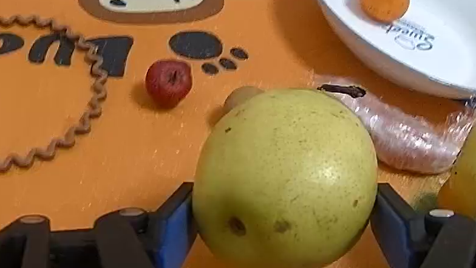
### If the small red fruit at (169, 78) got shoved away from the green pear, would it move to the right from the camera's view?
no

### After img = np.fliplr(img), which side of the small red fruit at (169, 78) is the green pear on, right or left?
left

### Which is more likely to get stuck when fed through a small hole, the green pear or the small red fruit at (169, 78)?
the green pear

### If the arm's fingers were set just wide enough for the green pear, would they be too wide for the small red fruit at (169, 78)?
yes

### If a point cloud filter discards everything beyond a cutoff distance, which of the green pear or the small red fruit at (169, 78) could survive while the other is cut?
the green pear

